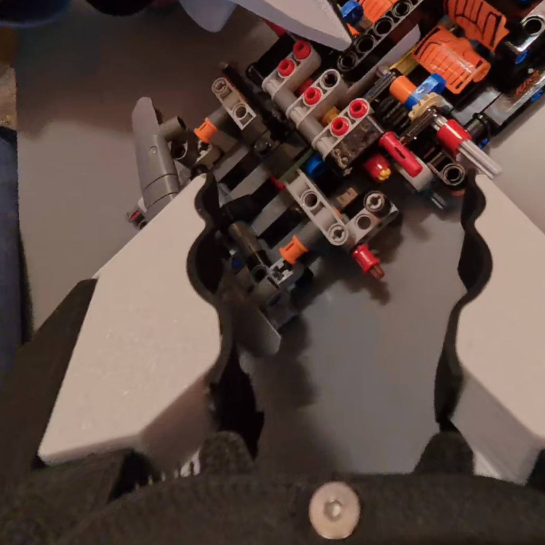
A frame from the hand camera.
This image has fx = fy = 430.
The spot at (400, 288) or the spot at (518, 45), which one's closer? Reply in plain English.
Should be the spot at (518, 45).
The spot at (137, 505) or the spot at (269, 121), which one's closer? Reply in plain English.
Should be the spot at (137, 505).
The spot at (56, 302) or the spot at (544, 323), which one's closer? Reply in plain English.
Should be the spot at (544, 323).
